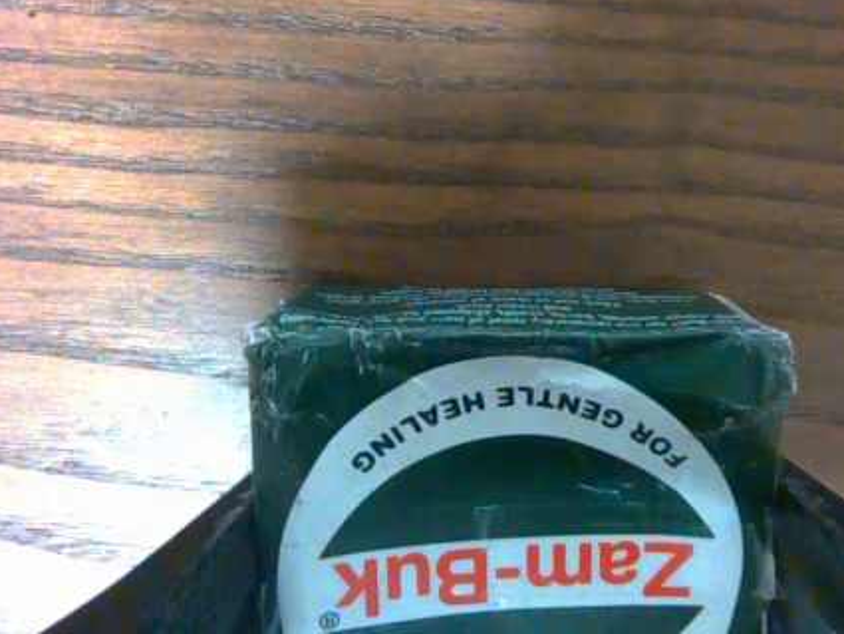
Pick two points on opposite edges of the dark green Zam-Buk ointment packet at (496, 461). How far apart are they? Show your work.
Real size ≈ 6.0 cm
Endpoints: (255, 461), (777, 461)
Size in pixels = 777 − 255 = 522 px
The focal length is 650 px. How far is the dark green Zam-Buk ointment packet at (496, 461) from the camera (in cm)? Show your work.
Distance = focal length × real size ÷ size in pixels = 650 × 6.0 ÷ 522 = 7.5 cm
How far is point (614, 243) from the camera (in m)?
0.095
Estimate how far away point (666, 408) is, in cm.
7.3
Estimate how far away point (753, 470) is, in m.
0.075
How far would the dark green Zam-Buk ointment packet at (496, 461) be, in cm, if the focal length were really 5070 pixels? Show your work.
Distance = focal length × real size ÷ size in pixels = 5070 × 6.0 ÷ 522 = 58.3 cm
